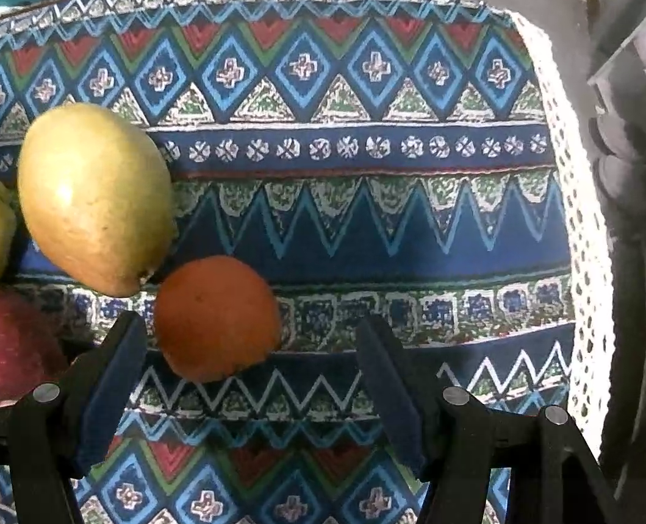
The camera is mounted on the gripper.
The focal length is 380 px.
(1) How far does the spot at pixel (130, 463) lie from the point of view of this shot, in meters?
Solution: About 0.135 m
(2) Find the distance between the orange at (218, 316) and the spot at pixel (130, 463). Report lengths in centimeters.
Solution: About 9.1 cm
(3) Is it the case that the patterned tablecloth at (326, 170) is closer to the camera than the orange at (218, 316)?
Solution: No
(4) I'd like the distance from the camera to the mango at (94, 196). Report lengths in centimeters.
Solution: About 10.1 cm
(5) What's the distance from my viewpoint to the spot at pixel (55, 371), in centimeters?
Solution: About 11.3 cm
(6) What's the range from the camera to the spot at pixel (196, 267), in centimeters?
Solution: About 12.3 cm
